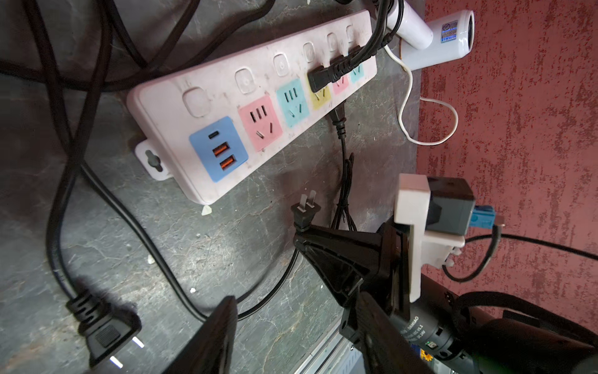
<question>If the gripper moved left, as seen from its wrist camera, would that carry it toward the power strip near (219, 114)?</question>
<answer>yes</answer>
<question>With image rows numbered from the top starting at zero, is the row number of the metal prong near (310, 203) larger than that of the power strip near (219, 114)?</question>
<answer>yes</answer>
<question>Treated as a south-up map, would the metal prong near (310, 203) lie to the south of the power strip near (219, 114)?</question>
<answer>no</answer>
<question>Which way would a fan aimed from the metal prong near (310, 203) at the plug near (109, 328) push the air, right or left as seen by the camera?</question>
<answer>left</answer>
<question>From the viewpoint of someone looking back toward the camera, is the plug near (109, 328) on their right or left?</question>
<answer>right</answer>
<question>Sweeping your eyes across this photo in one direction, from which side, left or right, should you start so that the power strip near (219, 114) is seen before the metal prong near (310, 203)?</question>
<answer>left</answer>
